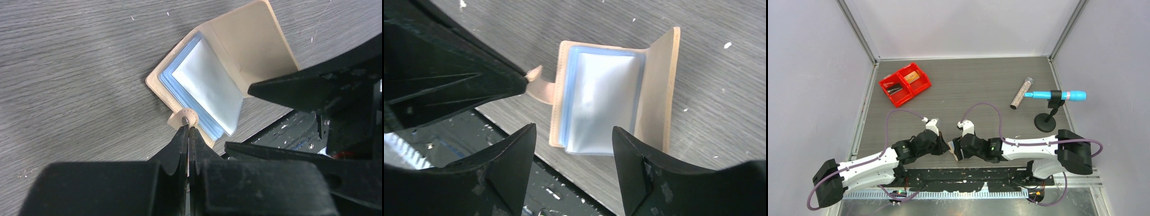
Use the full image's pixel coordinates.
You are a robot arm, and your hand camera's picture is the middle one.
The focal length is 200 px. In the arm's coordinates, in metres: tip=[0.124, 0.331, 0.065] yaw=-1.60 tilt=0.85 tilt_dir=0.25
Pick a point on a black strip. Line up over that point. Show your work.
Black strip: pixel (551, 171)
Where the gripper would land: (585, 123)
Error right in the image ~ -0.043 m
Error up in the image ~ -0.059 m
Image right, in the arm's axes = (cos(yaw), sin(yaw)) = (cos(-1.60), sin(-1.60)) = (-0.029, -1.000)
Image up, in the arm's axes = (-sin(yaw), cos(yaw)) = (1.000, -0.029)
Move = error right * image right + error up * image up = -0.043 * (-0.029, -1.000) + (-0.059) * (1.000, -0.029) = (-0.058, 0.045) m
Target = tip + move = (0.124, 0.331) + (-0.058, 0.045) = (0.066, 0.376) m
Length of the move = sqrt((-0.058)**2 + 0.045**2) = 0.073 m
Lined up already (within 0.02 m)? 0.073 >= 0.02, so no
